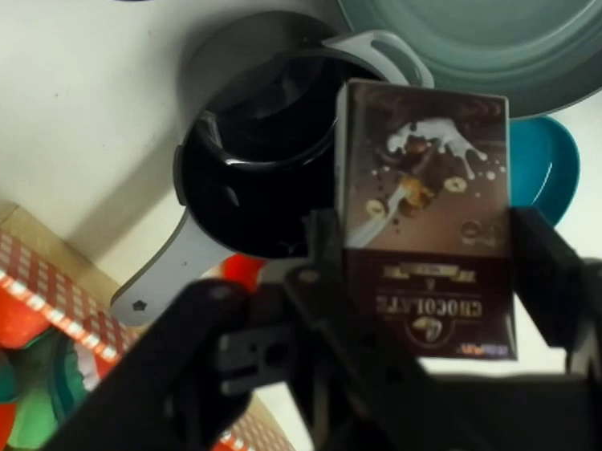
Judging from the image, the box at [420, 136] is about 7 cm long.
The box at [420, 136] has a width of 4 cm.
